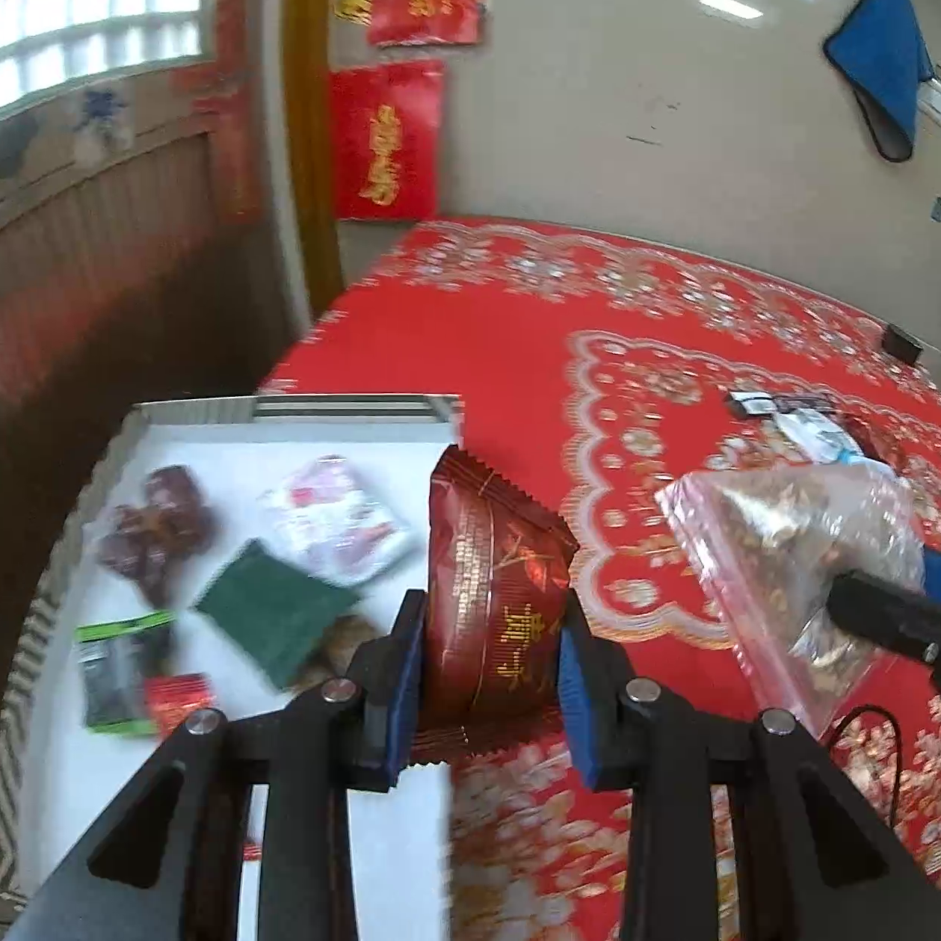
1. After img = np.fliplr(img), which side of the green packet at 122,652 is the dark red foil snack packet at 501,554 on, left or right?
left
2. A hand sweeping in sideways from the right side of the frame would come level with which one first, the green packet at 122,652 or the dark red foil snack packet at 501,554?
the dark red foil snack packet
